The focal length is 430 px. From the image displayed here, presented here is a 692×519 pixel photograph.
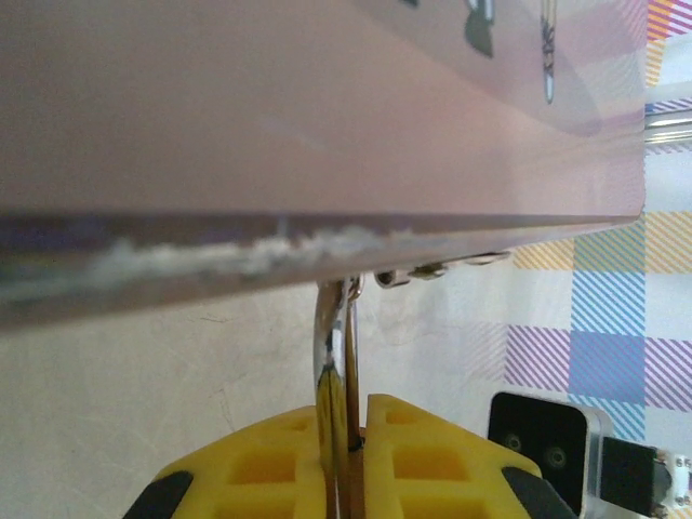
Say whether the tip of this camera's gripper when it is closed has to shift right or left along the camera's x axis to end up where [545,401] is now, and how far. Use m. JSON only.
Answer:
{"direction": "right", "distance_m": 0.082}

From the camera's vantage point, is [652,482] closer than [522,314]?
Yes

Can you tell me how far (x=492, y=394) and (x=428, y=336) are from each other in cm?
25.3

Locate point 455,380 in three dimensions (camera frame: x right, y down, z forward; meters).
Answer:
(0.104, 0.107, 0.380)

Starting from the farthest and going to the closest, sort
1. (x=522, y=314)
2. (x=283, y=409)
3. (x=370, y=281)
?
1. (x=522, y=314)
2. (x=370, y=281)
3. (x=283, y=409)

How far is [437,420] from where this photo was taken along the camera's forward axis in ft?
0.26

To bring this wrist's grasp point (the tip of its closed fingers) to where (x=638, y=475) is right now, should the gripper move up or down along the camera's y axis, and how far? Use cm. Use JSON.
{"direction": "down", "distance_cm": 4.2}

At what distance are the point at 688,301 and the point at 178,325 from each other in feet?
2.14

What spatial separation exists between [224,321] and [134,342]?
0.108ft

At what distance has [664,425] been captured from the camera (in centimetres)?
52.4

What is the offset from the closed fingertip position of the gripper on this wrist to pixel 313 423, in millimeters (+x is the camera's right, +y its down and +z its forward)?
(-6, -5, -14)

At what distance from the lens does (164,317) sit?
125 mm

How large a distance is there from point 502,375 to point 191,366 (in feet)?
1.69

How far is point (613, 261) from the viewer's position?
1.966 ft

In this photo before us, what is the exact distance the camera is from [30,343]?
95mm

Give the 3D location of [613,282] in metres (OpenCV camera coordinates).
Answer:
(0.386, 0.031, 0.592)

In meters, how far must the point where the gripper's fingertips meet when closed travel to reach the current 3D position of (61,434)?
0.07

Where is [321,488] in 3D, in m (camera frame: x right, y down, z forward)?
(-0.002, 0.031, 0.057)

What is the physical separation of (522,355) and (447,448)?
0.62 meters

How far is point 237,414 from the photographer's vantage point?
151 mm

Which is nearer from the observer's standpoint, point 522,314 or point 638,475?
point 638,475

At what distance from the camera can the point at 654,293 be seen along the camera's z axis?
0.56 meters

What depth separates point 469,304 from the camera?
0.41m

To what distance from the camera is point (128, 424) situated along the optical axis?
11.5cm

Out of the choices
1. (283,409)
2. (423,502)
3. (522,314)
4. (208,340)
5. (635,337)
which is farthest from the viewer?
(522,314)

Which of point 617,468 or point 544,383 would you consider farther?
point 544,383
